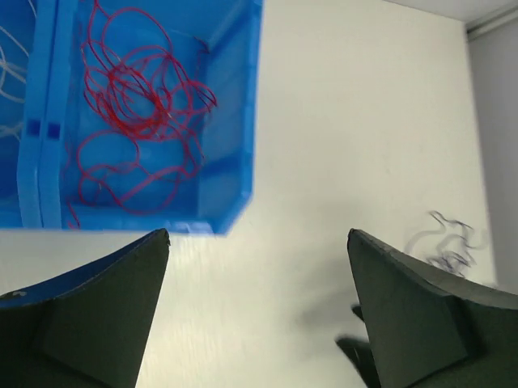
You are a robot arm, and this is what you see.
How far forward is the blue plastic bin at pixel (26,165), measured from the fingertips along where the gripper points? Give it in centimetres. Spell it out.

Six centimetres

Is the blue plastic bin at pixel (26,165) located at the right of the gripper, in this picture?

No

